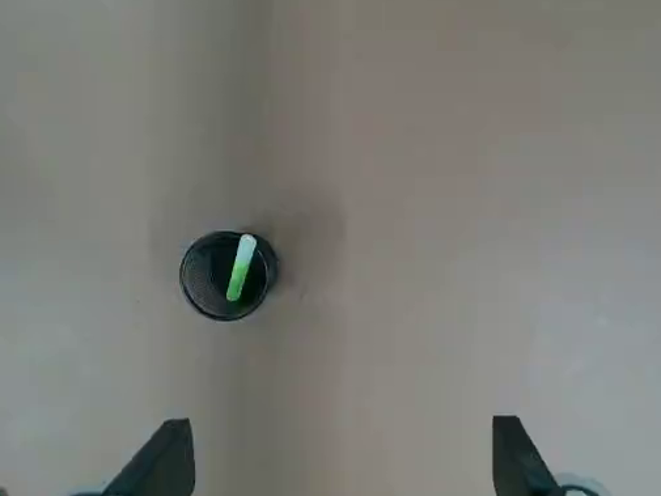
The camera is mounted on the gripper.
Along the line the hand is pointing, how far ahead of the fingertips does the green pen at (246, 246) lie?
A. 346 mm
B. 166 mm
A
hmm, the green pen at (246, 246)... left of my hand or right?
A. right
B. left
B
